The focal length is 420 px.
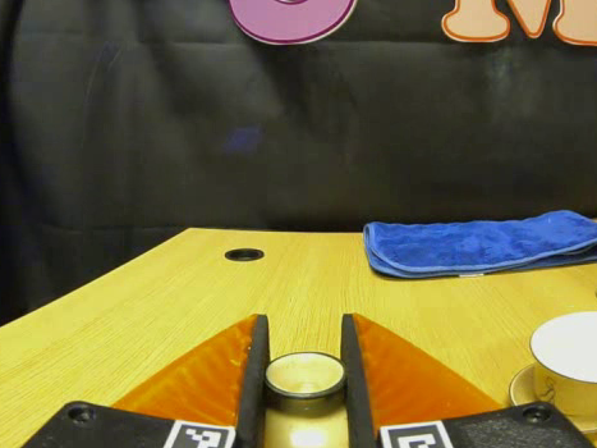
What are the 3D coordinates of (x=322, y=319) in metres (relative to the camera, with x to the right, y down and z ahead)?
(0.021, 0.100, 0.366)

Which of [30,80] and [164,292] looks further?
[30,80]

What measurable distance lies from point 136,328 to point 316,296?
0.183 meters

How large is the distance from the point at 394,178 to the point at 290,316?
1.139 feet

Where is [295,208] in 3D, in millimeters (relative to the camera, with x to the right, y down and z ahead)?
(-4, -30, 681)

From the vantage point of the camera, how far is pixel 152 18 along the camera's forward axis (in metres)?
0.576

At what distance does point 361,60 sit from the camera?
0.567 meters

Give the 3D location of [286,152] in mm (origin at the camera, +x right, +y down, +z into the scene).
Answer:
(-19, -129, 649)

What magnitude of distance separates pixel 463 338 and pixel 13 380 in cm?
34.0

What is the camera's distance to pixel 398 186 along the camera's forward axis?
0.631 meters

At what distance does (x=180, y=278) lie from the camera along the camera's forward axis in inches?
18.04

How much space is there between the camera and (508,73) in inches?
20.64

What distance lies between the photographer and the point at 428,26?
1.707ft

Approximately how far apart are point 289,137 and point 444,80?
0.265 metres

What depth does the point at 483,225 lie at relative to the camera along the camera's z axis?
1.779 ft

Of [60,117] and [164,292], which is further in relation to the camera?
[60,117]

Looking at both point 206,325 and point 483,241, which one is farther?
point 483,241

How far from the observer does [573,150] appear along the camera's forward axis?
1.789ft

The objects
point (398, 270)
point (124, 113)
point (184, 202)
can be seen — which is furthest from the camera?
point (184, 202)

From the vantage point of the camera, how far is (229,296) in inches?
16.37

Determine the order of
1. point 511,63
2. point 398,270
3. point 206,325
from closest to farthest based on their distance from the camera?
point 206,325, point 398,270, point 511,63

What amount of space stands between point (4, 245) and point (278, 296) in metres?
0.449

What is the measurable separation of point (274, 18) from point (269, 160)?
261mm
